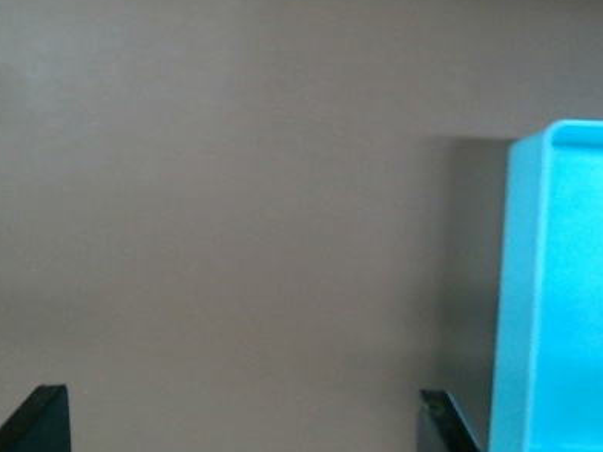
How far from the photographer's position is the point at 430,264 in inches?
20.03

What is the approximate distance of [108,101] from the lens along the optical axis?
1.624 feet

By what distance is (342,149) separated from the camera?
49.8 cm

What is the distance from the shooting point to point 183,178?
1.647 ft

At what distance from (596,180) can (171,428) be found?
0.42 m

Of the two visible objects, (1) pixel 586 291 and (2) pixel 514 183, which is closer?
(2) pixel 514 183

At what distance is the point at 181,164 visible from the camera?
0.50 m

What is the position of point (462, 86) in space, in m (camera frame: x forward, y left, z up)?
(0.491, -0.134, 0.117)

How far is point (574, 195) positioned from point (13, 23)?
1.634ft

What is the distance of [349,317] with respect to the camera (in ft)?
1.69

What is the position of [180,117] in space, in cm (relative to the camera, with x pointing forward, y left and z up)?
(49.6, 10.3, 9.2)

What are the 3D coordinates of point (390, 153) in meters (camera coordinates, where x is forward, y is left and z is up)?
(0.498, -0.075, 0.061)

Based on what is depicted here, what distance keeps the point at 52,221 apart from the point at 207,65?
19.0cm

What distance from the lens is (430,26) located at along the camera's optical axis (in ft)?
1.59

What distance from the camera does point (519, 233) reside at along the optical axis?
1.507 ft

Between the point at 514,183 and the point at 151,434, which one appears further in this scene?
the point at 151,434

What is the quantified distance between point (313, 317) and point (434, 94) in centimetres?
21.5

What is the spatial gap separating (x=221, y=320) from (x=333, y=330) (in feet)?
0.32

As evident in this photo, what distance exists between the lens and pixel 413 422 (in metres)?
0.52

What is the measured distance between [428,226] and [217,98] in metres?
0.21
